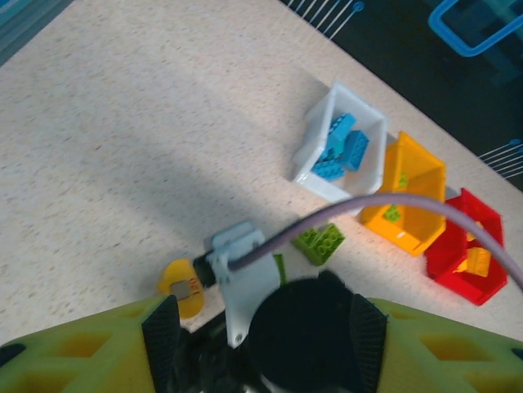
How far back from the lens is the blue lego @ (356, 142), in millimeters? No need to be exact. 523 mm.
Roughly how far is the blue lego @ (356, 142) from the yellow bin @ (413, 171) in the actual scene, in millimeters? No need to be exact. 164 mm.
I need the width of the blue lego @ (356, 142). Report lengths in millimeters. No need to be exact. 34 mm.
